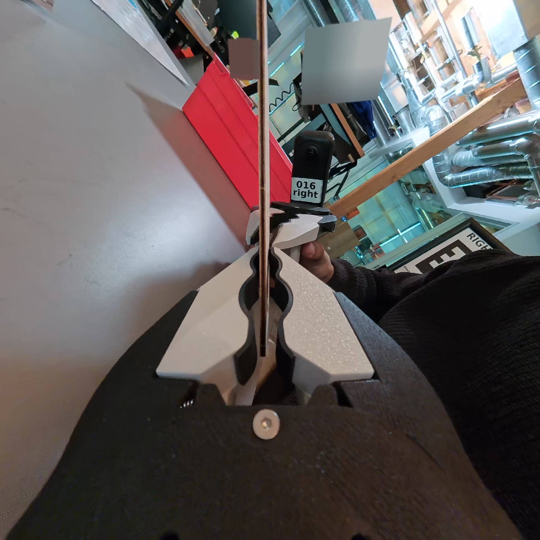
Input: What's the distance from my viewpoint to point (202, 171)? [centimetres]
Output: around 34 cm
Input: What depth would a depth sensor at the camera report for point (266, 380)? [centimetres]
Output: around 22 cm
Input: Looking at this photo, what's the depth of point (462, 393)? [centimetres]
Output: around 21 cm
Input: Tell me the distance from the camera to point (298, 351). [centimetres]
Output: around 7 cm
Input: Give me the direct distance from point (462, 393) to point (454, 208). [centimetres]
Output: around 448 cm
